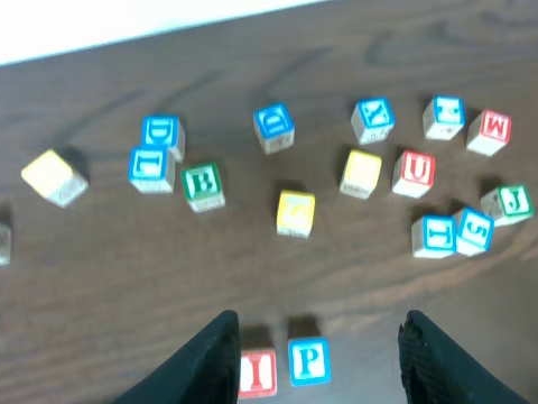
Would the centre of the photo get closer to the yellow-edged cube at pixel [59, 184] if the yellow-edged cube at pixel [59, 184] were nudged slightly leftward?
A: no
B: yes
A
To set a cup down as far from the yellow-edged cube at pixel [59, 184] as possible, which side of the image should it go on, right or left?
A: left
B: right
B
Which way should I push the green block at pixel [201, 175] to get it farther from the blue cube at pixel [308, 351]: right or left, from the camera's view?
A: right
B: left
B
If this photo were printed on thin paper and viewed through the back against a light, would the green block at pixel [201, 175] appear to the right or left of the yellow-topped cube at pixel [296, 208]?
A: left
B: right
B
